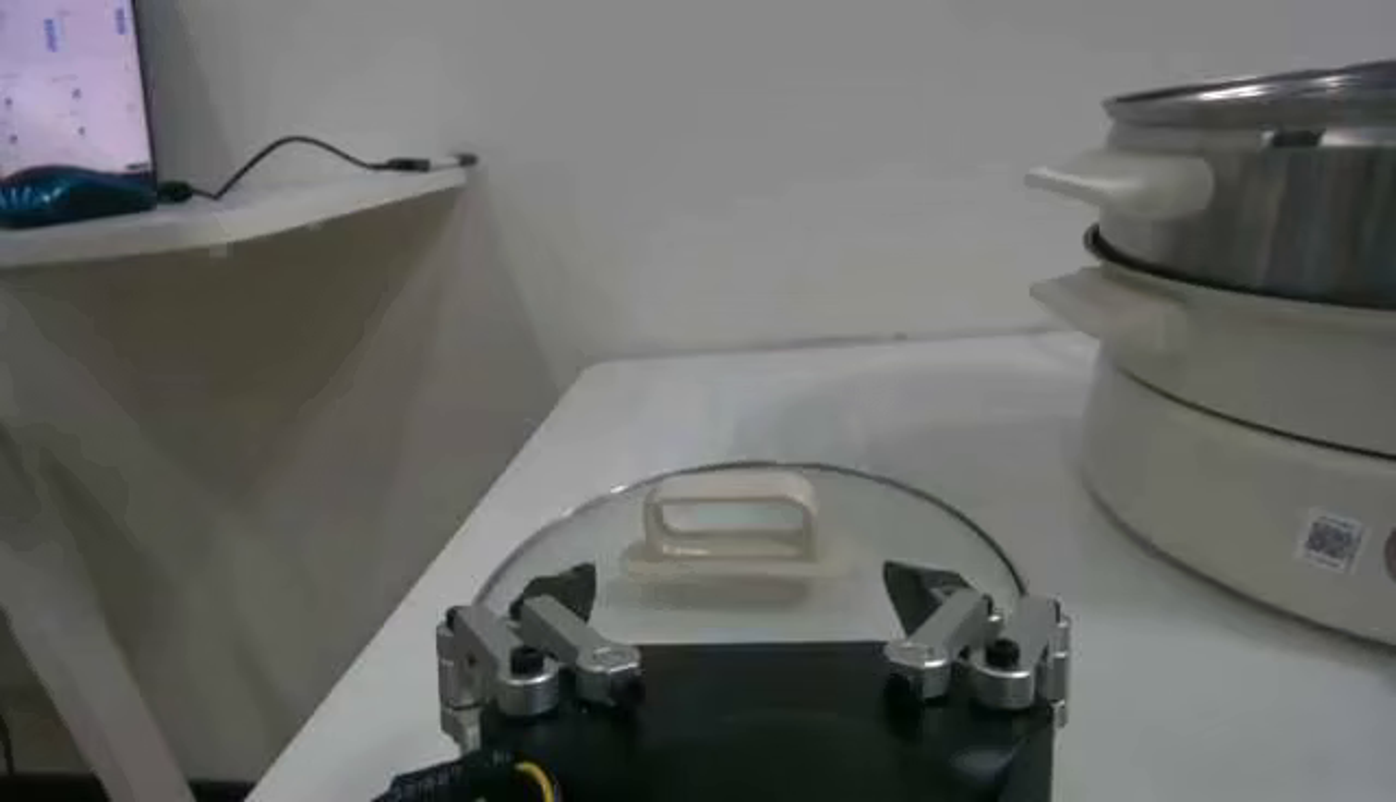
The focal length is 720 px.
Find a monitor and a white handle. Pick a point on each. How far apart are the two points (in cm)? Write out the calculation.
Monitor: pixel (75, 120), depth ≈ 68.5 cm
White handle: pixel (1141, 184), depth ≈ 29.5 cm
Difference in the image plane ≈ 81.1 cm
Depth difference = 68.5 - 29.5 = 39.0 cm
Distance = √(difference in the image plane² + depth difference²) = √(81.1² + 39.0²) = 90.0 cm
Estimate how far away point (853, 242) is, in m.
0.69
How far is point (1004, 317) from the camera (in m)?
0.70
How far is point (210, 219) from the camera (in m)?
0.41
